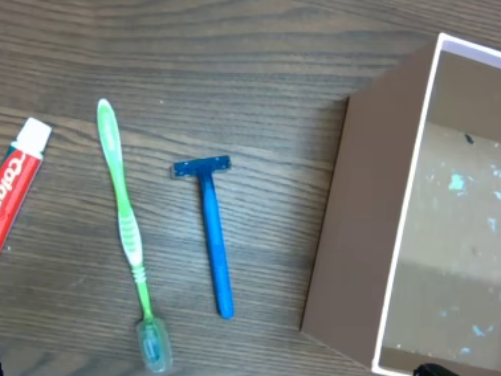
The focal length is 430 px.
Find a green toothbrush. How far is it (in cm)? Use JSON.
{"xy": [154, 340], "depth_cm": 28.1}
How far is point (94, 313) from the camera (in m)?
0.296
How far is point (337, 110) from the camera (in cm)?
32.9
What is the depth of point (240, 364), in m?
0.309
